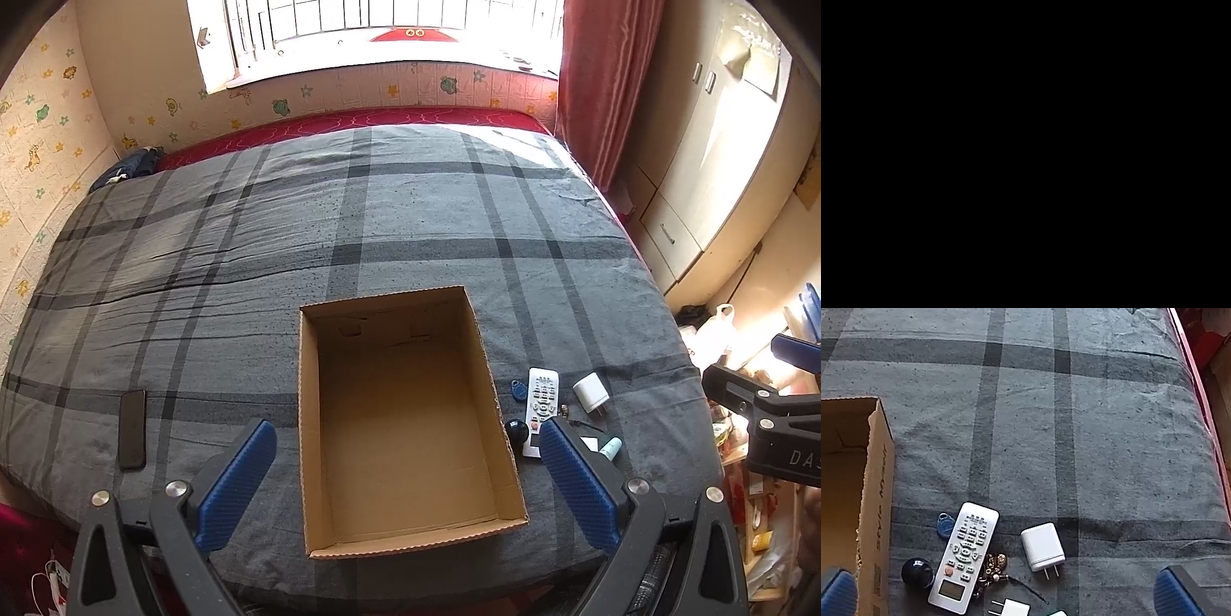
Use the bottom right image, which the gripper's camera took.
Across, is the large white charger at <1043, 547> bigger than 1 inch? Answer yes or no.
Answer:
Yes
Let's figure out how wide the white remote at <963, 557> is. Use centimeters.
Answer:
It's about 4.9 centimeters across.
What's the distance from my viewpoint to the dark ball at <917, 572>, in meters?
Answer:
I'd estimate 0.388 meters.
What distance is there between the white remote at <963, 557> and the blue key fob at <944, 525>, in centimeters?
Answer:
Just about 5.1 centimeters.
